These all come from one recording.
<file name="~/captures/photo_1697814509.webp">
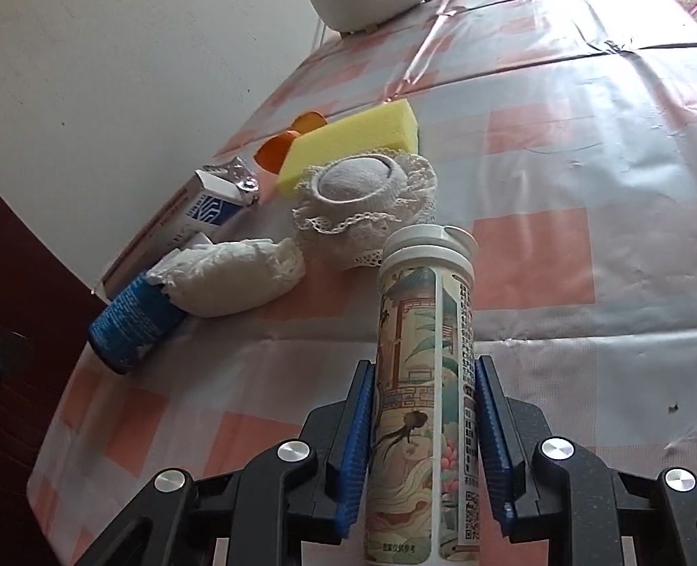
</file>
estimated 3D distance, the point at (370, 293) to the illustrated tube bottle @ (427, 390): 4.0 inches
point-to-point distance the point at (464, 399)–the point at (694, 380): 3.2 inches
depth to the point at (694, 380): 3.8 inches
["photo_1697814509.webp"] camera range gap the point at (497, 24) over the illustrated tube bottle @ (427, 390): 10.6 inches
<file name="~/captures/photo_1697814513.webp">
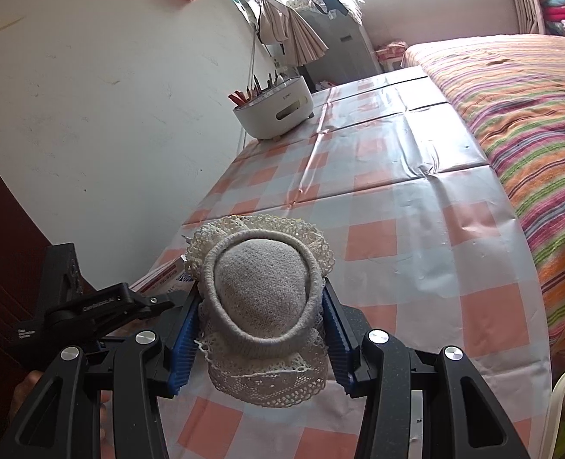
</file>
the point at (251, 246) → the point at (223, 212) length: 15.6 inches
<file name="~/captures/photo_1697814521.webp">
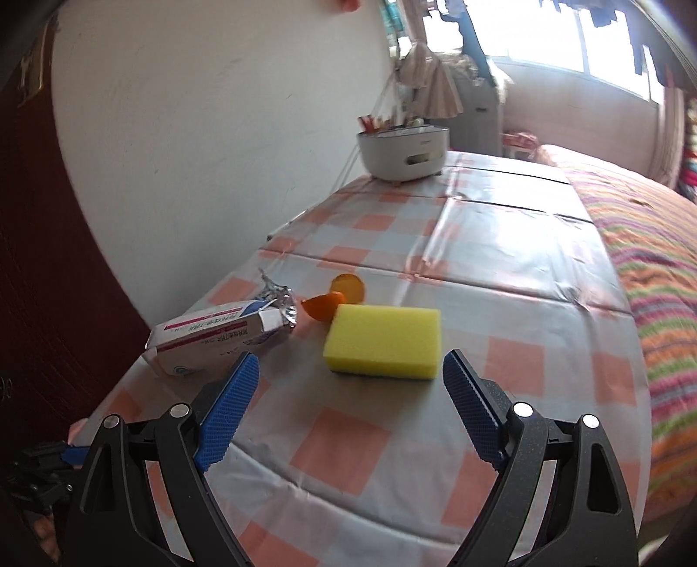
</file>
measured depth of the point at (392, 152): 19.6 inches
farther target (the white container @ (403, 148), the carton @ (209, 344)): the white container
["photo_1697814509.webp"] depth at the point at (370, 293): 7.8 inches
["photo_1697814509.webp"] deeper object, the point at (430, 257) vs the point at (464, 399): the point at (430, 257)
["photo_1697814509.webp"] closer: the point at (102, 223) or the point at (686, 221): the point at (686, 221)
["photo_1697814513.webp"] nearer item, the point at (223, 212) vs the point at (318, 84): the point at (223, 212)
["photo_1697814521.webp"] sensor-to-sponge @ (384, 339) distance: 7.8 inches
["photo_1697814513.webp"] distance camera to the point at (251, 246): 3.9 inches
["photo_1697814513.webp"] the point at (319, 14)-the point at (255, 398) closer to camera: the point at (255, 398)
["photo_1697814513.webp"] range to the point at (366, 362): 2.7 inches
